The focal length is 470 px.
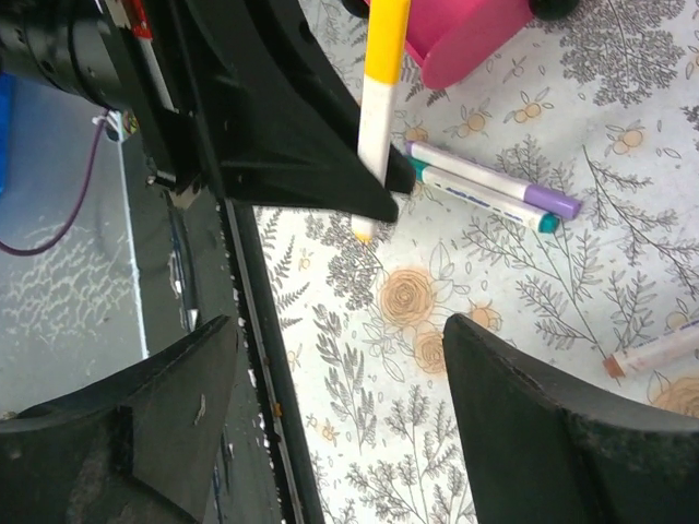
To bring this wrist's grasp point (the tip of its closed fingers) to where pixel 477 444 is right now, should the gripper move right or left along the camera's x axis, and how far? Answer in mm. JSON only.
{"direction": "right", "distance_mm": 34}

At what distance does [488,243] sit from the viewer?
30.2 cm

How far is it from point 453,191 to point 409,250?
0.050 metres

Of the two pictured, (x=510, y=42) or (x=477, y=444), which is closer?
(x=477, y=444)

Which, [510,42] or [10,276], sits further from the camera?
[10,276]

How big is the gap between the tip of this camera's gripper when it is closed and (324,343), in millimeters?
207

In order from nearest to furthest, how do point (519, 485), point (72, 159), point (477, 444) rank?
1. point (519, 485)
2. point (477, 444)
3. point (72, 159)

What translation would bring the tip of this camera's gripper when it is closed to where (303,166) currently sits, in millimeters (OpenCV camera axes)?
(-17, -61, 53)

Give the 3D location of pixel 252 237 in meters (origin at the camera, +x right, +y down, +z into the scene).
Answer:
(-0.085, -0.021, 0.412)

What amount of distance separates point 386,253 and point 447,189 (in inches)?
2.44

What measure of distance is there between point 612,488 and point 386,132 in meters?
0.147

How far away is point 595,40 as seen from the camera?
0.293 m

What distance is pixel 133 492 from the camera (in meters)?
0.076

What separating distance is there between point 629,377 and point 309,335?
0.210 metres

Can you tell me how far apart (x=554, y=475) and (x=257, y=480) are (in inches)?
12.97

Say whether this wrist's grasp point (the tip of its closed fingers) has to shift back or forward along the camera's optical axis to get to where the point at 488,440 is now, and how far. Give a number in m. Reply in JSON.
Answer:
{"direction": "back", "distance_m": 0.045}

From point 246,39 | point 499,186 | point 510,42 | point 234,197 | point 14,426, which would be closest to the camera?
point 14,426

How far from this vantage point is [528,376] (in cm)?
9.3

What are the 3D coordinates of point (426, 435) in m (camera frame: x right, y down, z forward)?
(0.049, 0.110, 0.298)

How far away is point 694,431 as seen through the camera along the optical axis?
4.3cm

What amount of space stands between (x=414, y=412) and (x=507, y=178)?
0.523ft

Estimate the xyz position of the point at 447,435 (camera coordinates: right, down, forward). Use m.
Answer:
(0.060, 0.107, 0.292)

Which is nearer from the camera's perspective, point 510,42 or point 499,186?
point 499,186

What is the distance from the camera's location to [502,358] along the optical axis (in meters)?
0.103

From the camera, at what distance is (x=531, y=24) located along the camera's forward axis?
316 mm

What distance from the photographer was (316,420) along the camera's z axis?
13.45 inches

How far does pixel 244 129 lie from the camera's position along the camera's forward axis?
195 millimetres
